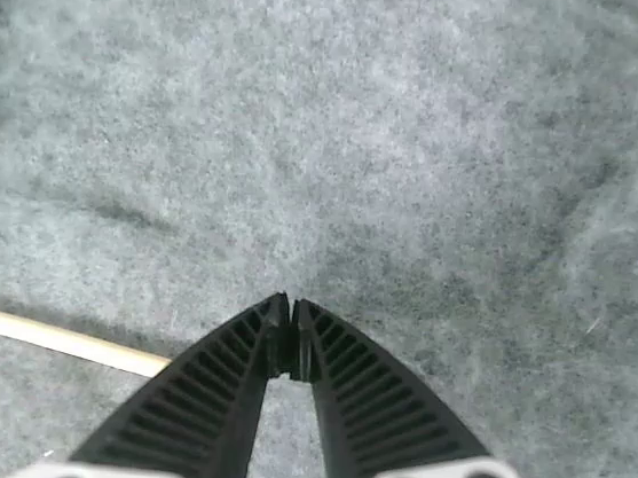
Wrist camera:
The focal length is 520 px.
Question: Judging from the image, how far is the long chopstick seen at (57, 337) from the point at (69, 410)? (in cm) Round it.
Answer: 2 centimeters

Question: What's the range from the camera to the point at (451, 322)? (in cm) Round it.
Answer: 14 centimeters

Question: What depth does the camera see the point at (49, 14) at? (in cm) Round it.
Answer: 14 centimeters

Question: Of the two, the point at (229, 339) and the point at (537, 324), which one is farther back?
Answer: the point at (537, 324)

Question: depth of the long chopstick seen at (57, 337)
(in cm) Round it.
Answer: 14 centimeters

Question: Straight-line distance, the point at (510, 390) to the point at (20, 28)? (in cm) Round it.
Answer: 17 centimeters

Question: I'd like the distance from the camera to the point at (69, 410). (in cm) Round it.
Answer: 14 centimeters

